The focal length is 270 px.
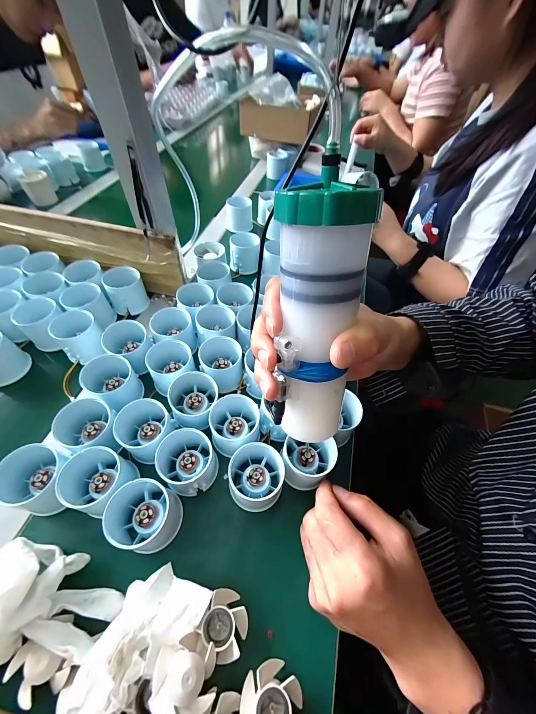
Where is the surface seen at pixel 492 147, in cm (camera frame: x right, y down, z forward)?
(33.1, -30.9, 40.5)

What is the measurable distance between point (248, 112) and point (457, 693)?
1069mm

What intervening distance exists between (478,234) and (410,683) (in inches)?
21.08

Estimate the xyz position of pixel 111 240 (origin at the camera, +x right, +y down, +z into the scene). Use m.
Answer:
(-0.226, -0.168, 0.396)

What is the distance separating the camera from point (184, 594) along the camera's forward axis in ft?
0.723

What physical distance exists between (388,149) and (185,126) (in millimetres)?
778

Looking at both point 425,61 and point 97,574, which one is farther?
point 425,61

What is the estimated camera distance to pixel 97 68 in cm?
24.9

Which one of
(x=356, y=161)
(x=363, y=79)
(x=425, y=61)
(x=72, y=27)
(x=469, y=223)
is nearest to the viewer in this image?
(x=72, y=27)

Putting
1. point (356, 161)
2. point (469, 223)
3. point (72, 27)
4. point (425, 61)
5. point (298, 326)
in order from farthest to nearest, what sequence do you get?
point (425, 61) > point (356, 161) > point (469, 223) > point (72, 27) > point (298, 326)

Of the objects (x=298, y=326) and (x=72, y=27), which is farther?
(x=72, y=27)

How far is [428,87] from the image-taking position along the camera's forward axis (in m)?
1.050

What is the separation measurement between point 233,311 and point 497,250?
404mm

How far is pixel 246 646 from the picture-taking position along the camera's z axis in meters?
0.220

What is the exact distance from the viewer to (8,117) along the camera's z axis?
2.746 feet

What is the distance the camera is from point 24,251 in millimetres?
436

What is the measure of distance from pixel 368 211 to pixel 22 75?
1482 millimetres

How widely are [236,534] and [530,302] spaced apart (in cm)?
40.6

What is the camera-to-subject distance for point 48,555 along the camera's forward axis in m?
0.239

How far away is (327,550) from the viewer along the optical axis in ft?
0.693

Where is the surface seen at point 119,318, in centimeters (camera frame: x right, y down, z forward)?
(-23.1, -6.0, 42.7)

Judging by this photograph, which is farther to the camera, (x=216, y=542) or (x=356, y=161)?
(x=356, y=161)

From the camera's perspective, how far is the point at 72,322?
1.226ft
